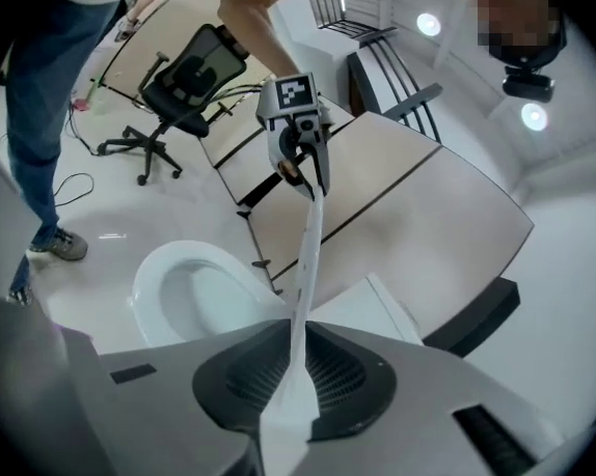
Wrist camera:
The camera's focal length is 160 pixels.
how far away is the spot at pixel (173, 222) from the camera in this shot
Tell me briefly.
Close to 0.83 m.
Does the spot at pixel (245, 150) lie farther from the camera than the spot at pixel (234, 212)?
Yes
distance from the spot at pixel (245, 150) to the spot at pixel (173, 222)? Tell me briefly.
About 1.47 m apart.
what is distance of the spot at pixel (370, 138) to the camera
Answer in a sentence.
It's about 1.25 m away.
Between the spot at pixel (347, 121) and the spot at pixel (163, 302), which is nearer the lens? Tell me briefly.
Closer: the spot at pixel (163, 302)
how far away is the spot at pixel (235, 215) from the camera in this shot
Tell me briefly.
About 1.59 m from the camera.
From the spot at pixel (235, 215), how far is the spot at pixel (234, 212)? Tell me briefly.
roughly 0.05 m
